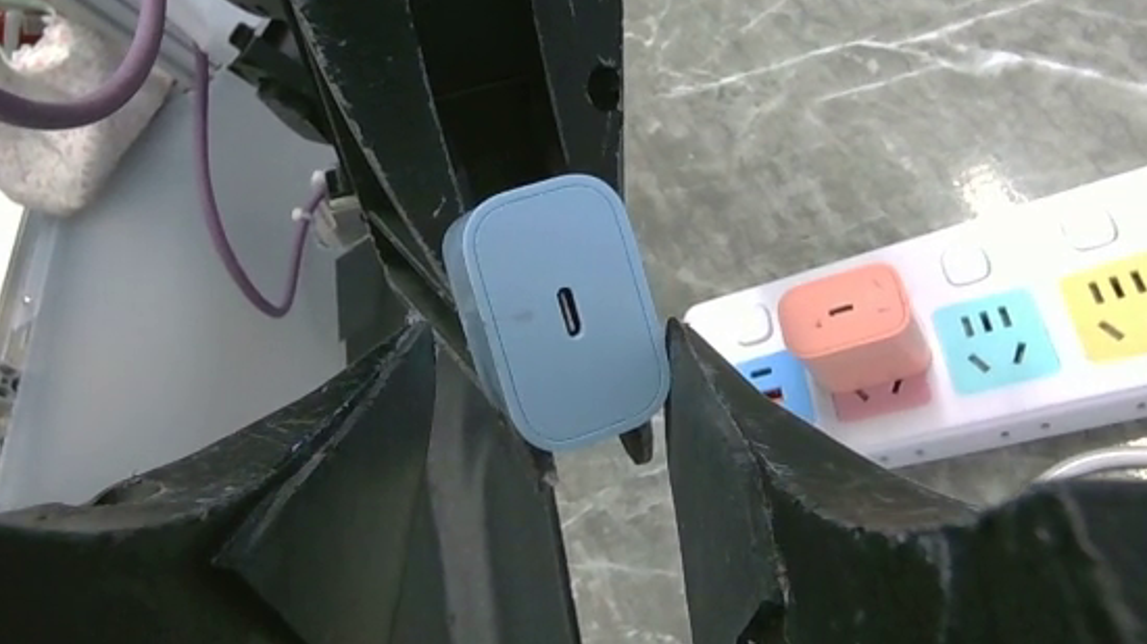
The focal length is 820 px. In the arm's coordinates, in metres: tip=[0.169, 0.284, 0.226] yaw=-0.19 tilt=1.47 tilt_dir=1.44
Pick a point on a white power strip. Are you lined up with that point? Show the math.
White power strip: at (1123, 342)
Going straight down, the gripper lands at: (544, 341)
Offset right in the picture ≈ 0.101 m
Offset up in the picture ≈ 0.050 m
Picture right, in the arm's axes = (cos(yaw), sin(yaw)) = (cos(-0.19), sin(-0.19)) = (0.982, -0.189)
Picture up, in the arm's axes = (-sin(yaw), cos(yaw)) = (0.189, 0.982)
Move = offset right × picture right + offset up × picture up = 0.101 × (0.982, -0.189) + 0.050 × (0.189, 0.982) = (0.109, 0.030) m
New position = tip + move = (0.169, 0.284) + (0.109, 0.030) = (0.278, 0.314) m
Length of the move = √(0.109² + 0.030²) = 0.113 m
Lined up (within 0.02 m)? 0.113 ≥ 0.02, so no
